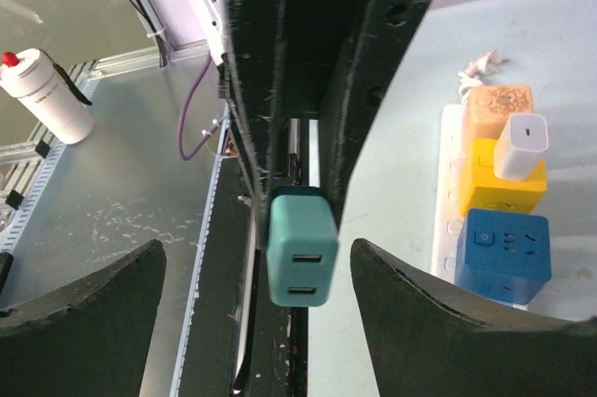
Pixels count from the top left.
Question: In a horizontally flipped copy of this image, which side of the white power strip at pixel (451,157) would the teal plug at pixel (303,247) be on, right or left?
Answer: right

Question: If this photo were flipped left-to-right, would the white power strip at pixel (451,157) be to the right or left of the teal plug at pixel (303,247)?
Answer: left

Question: For the white charger at pixel (523,143) to come late in a sideways sweep across the picture, which side should the sweep start on, right or left?
Answer: left

Question: If a waterline drawn on the image rose steadily from its bottom edge, which of the white power strip at pixel (451,157) or the teal plug at pixel (303,247) would it reach last?
Answer: the white power strip

Question: Subtracting the camera distance of the teal plug at pixel (303,247) from that of the white charger at pixel (523,143), is the result negative or positive?
Answer: positive

Question: If a depth map placed the white power strip at pixel (451,157) at the distance where the teal plug at pixel (303,247) really is, would the mapped distance for the white power strip at pixel (451,157) be too low or too high?
Answer: too low

